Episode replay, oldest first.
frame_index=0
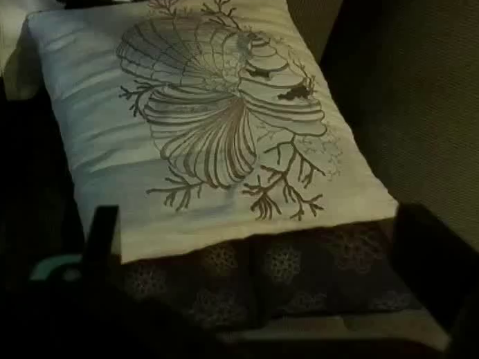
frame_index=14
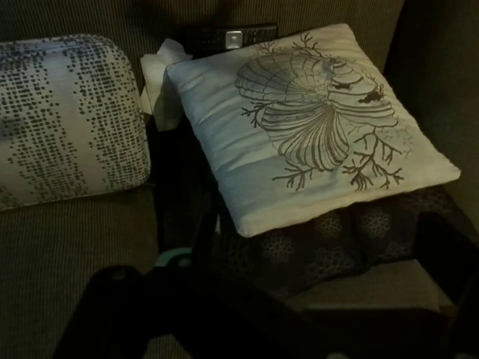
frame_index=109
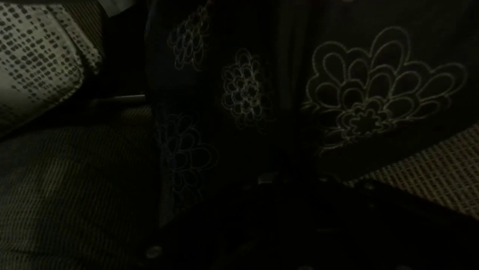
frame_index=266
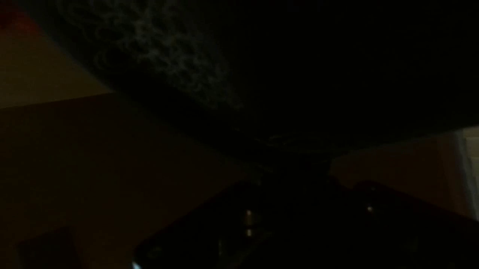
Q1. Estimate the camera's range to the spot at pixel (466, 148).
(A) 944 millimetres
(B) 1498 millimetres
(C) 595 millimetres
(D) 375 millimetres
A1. C

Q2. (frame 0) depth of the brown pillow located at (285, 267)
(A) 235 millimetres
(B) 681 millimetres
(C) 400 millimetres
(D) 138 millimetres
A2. B

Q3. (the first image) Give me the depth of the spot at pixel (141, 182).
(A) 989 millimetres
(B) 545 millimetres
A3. B

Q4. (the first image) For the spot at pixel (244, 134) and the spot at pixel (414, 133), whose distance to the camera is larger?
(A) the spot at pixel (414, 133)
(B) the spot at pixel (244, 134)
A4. A

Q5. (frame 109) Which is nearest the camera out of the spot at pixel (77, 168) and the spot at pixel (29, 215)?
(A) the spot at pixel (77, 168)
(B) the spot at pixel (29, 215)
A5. B

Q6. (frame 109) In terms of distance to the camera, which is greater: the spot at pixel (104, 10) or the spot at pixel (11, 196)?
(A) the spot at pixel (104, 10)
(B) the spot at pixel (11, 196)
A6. A

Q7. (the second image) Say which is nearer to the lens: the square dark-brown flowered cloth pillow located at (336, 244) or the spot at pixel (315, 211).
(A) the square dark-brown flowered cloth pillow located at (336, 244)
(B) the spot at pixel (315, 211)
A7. B

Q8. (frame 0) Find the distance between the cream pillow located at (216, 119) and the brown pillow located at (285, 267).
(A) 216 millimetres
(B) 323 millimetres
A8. A

